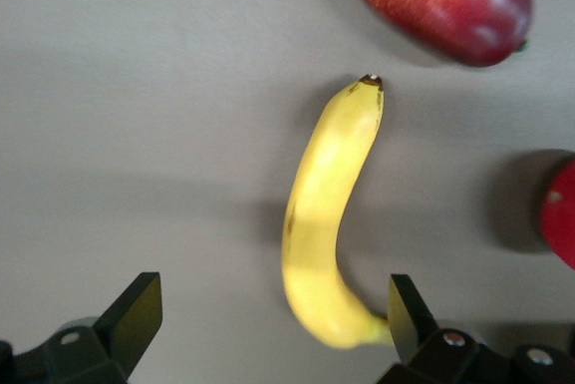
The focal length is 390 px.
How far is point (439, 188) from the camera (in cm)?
26.7
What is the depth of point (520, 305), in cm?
28.2
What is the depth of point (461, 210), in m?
0.27
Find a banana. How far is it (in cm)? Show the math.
Pixel: (326, 306)
Opposite edges: (329, 102), (338, 347)
Size in pixels = √((338 - 329)² + (347 - 102)²) = 245 px
Actual size ≈ 16.7 cm
Depth = focal length · actual size / size in pixels = 390 · 16.7 / 245 = 26.6 cm
